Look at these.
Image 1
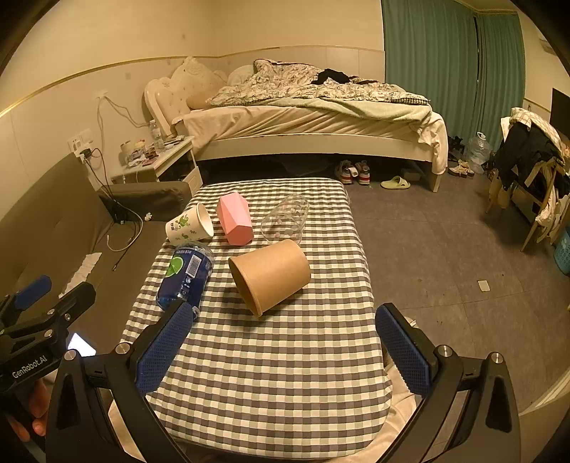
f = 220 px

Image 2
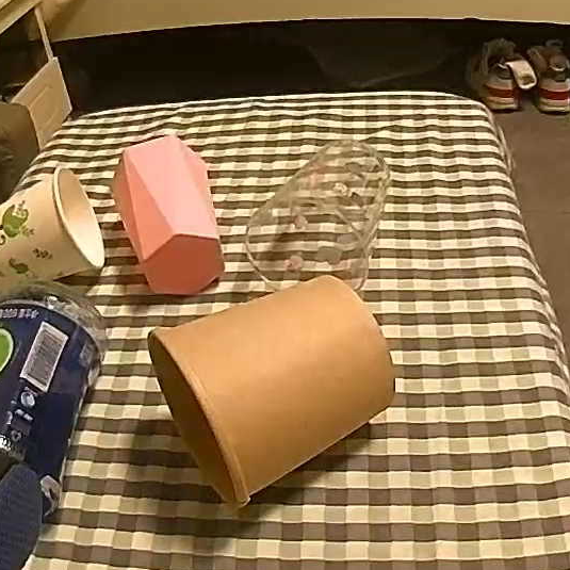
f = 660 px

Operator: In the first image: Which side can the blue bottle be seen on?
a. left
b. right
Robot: a
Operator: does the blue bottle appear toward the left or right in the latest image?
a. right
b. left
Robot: b
